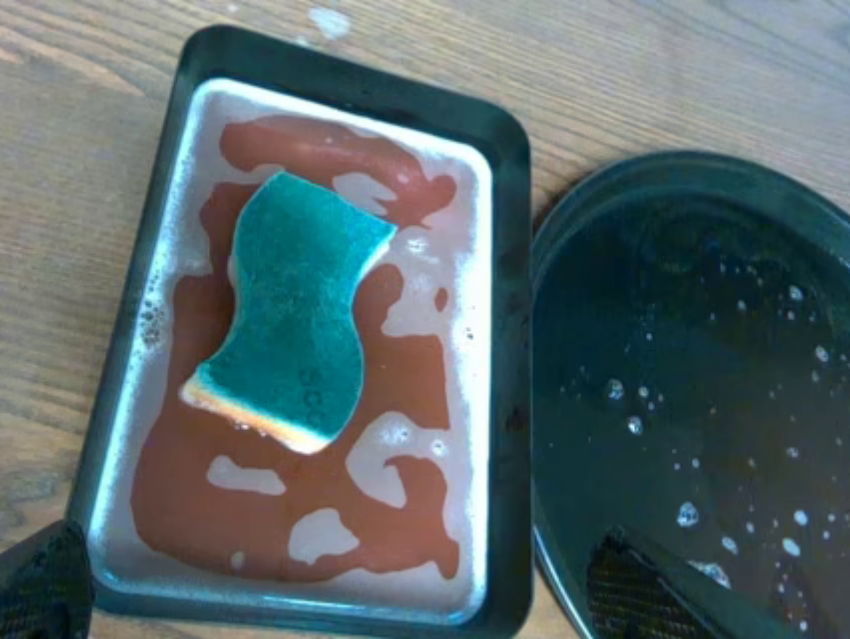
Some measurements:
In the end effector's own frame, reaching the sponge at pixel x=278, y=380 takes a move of 1 inch left, 3 inches down and 7 inches forward.
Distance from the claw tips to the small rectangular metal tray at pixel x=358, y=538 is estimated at 8 inches.
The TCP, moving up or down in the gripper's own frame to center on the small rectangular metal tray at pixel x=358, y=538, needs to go 5 inches down.
